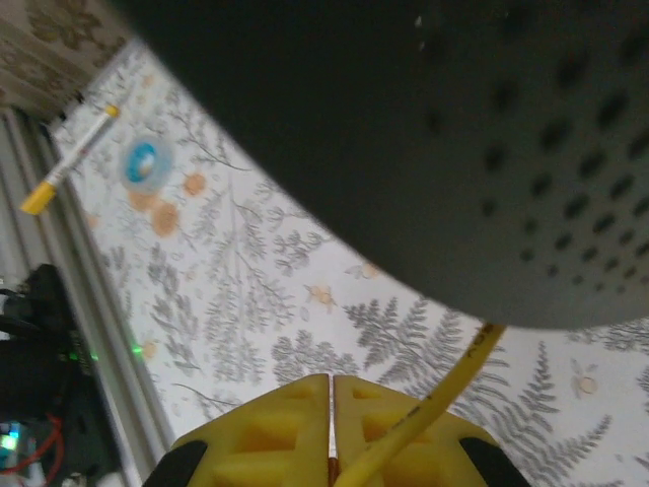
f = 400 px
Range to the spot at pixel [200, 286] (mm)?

300

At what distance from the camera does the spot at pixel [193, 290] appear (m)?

0.301

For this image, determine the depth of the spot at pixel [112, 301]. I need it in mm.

334

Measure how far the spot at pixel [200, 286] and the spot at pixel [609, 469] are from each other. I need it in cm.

26.7

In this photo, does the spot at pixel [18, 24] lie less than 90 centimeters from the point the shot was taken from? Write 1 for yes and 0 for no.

1

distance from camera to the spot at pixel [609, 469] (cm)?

18.6

